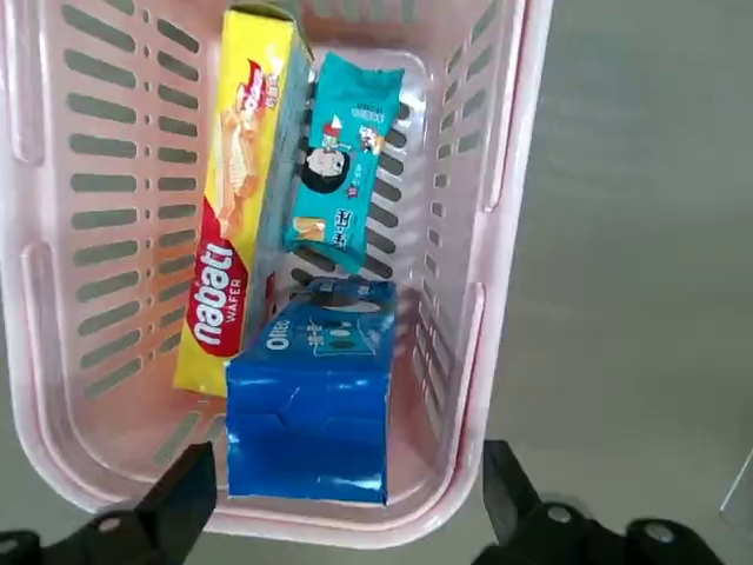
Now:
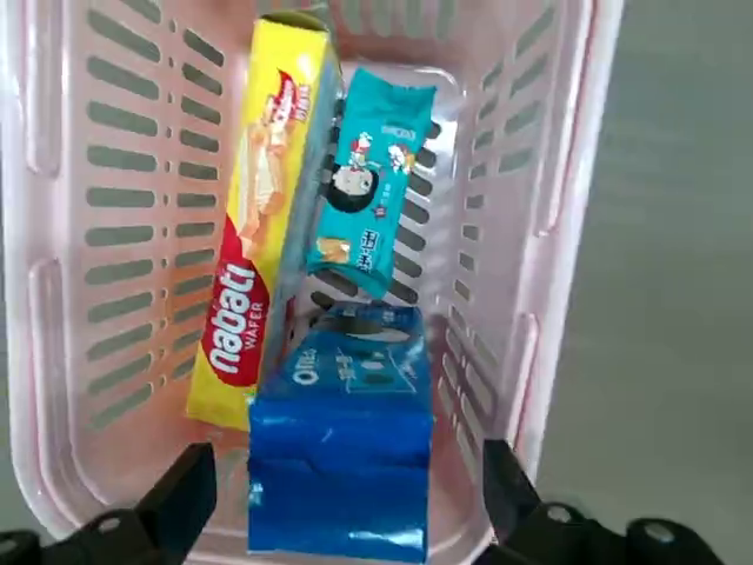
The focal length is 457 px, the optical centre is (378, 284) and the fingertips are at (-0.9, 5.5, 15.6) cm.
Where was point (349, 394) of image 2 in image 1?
[315, 357]
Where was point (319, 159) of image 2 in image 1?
[292, 142]
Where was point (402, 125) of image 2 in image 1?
[372, 108]
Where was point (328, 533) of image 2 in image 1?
[300, 480]
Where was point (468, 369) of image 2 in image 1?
[434, 336]
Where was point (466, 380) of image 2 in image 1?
[433, 347]
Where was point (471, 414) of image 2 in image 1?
[436, 379]
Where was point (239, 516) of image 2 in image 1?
[222, 473]
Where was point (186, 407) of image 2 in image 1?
[174, 378]
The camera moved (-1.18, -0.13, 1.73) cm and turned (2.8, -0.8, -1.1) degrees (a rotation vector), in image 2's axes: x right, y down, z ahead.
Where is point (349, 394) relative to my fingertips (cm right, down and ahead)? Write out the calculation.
Same point in image 1: (315, 357)
Lens distortion: small
Without the rotation = (315, 357) rotated by (-2.8, 0.8, 1.1) degrees = (319, 379)
Parallax in x = 319 − 349 = -30 px
Pixels from centre = 319 − 378 = -59 px
Depth = (focal length × move right − pixels from centre × move ahead) ÷ parallax = (457 × (-1.18) − (-59) × 1.73) ÷ (-30) = (-539.26 − (-102.07)) ÷ (-30) = -437.19 ÷ (-30) = 14.6 cm
Right of the camera = (x − centre x) × depth ÷ focal length = (349 − 378) × 14.6 ÷ 457 = -0.9 cm
Down from the camera = (y − centre y) × depth ÷ focal length = (394 − 284) × 14.6 ÷ 457 = 3.5 cm
From the fingertips = (right, down, depth) − fingertips = (-0.9, 3.5, 14.6) − (-0.9, 5.5, 15.6) = (0.0, -2.0, -1.0) cm
Would closing now pinch that exact spot? no
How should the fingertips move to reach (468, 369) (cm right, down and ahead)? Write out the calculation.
Same point in image 1: (434, 336)
Lens distortion: small
Without the rotation = (434, 336) rotated by (-2.8, 0.8, 1.1) degrees = (440, 360)
Parallax in x = 440 − 468 = -28 px
Pixels from centre = 440 − 378 = 62 px
Depth = (focal length × move right − pixels from centre × move ahead) ÷ parallax = (457 × (-1.18) − 62 × 1.73) ÷ (-28) = (-539.26 − 107.26) ÷ (-28) = -646.52 ÷ (-28) = 23.1 cm
Right of the camera = (x − centre x) × depth ÷ focal length = (468 − 378) × 23.1 ÷ 457 = 4.5 cm
Down from the camera = (y − centre y) × depth ÷ focal length = (369 − 284) × 23.1 ÷ 457 = 4.3 cm
From the fingertips = (right, down, depth) − fingertips = (4.5, 4.3, 23.1) − (-0.9, 5.5, 15.6) = (5.4, -1.2, 7.5) cm
Would closing now pinch that exact spot? no
